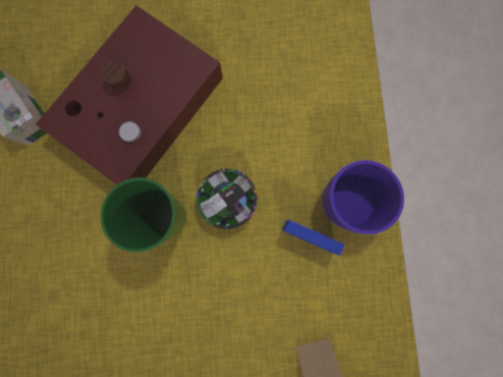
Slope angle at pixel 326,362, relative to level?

42 degrees.

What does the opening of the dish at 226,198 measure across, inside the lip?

7.3 cm.

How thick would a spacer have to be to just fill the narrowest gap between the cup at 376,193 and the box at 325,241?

1.8 cm.

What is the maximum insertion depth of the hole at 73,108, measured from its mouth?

2.3 cm.

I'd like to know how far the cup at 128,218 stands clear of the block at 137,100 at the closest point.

2.8 cm.

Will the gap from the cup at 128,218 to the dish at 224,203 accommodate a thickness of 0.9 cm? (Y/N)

Y.

